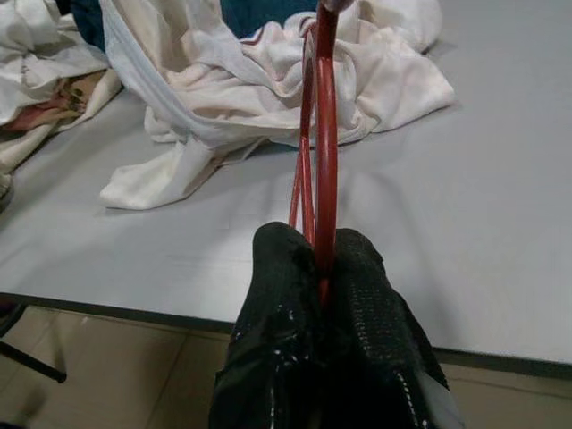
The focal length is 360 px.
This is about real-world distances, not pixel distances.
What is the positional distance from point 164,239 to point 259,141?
4.24 inches

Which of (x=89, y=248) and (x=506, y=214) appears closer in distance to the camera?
(x=506, y=214)

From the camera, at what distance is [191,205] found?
0.28 m

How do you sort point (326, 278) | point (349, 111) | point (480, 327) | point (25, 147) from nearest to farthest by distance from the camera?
point (326, 278)
point (480, 327)
point (349, 111)
point (25, 147)

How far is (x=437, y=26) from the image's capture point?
31.6 centimetres

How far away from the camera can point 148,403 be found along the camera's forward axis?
91.0 cm

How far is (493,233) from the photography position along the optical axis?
0.630ft

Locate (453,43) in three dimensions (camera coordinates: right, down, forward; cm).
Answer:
(15.9, -15.8, 33.8)

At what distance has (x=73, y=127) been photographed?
47.8cm

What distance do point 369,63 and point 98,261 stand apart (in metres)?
0.25

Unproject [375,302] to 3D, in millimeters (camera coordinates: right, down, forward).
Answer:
(16, 16, 64)

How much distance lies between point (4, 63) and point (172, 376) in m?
0.78

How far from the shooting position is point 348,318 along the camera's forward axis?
0.205ft

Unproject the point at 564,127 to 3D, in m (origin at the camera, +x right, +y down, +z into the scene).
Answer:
(0.179, -0.053, 0.229)

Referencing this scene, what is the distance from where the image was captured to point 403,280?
0.622ft

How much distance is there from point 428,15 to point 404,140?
131 millimetres

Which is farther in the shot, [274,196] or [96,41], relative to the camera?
[96,41]

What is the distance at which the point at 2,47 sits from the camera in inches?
17.80

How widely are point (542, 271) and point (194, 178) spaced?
23.0cm

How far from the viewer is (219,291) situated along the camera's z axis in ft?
0.72

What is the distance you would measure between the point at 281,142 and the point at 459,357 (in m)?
0.18

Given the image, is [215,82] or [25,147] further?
[25,147]

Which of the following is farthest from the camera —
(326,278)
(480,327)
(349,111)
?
(349,111)
